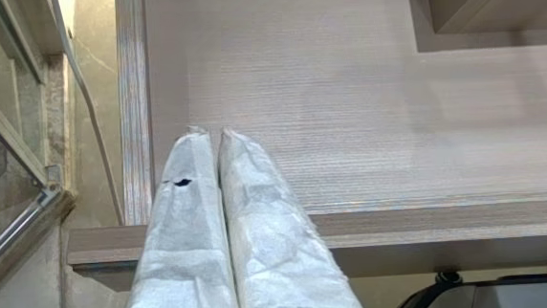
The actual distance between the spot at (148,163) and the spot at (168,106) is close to 5.4 inches.
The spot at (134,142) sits 13.3 inches from the camera.
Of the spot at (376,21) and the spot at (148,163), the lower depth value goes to the spot at (148,163).
